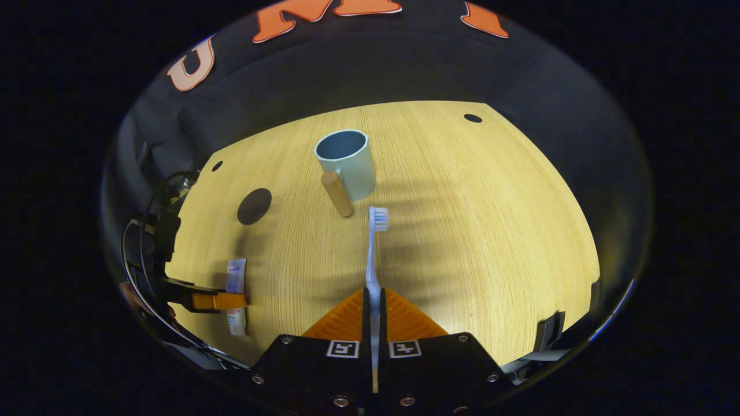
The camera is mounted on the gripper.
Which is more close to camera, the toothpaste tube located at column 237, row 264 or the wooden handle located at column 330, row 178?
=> The wooden handle
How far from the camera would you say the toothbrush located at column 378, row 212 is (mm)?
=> About 182 mm
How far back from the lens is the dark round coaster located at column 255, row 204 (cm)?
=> About 33.2 cm
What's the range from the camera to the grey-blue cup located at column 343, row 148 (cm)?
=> About 28.2 cm
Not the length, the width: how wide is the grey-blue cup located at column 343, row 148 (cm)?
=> About 6.8 cm
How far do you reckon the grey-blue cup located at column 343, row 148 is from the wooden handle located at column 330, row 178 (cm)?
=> About 9.9 cm
